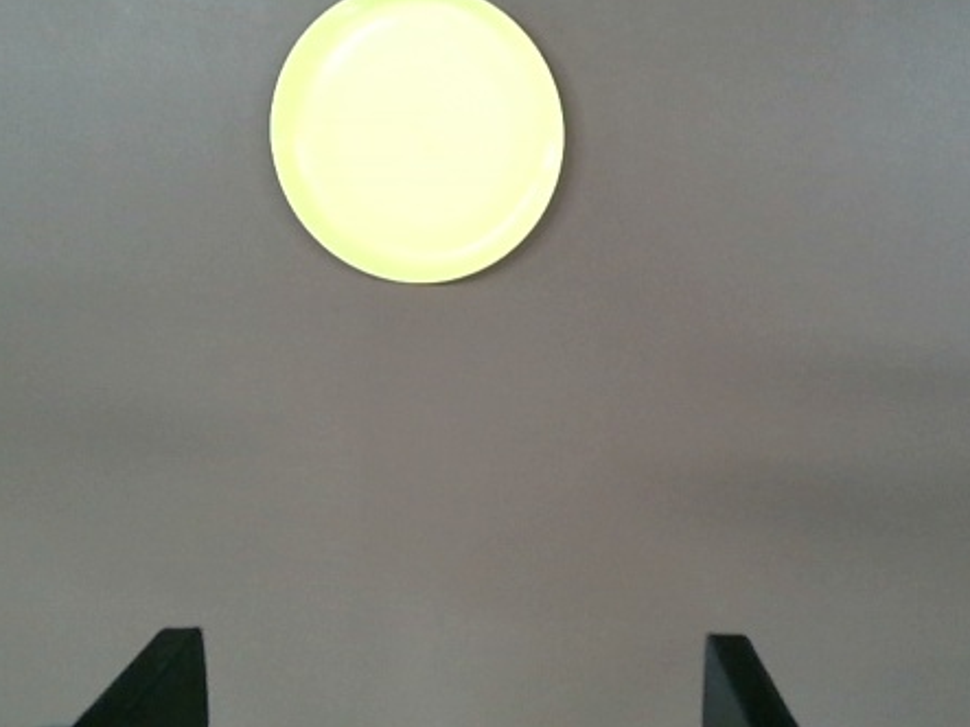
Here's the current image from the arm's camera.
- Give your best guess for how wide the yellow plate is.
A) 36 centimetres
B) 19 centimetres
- B
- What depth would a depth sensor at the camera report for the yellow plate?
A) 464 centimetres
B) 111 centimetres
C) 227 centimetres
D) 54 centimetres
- D
